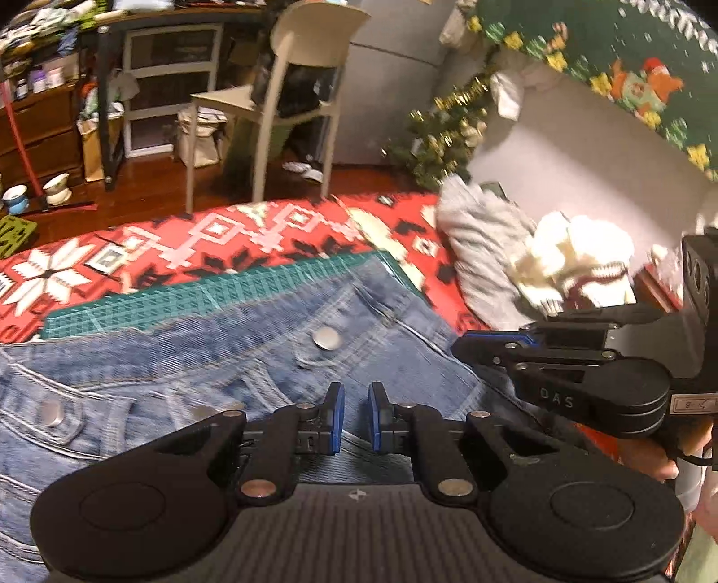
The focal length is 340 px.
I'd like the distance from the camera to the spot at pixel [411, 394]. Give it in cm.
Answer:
Approximately 19.7 cm.
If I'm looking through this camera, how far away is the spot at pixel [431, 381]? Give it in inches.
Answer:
Approximately 8.2 in.
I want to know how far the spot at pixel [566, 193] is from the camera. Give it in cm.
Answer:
Approximately 101.3 cm.
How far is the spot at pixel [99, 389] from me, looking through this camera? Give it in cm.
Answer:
Approximately 14.4 cm.
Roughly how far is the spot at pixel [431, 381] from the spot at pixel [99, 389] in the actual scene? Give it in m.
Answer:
Approximately 0.203 m.
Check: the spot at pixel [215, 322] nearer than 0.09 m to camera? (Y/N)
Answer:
N.
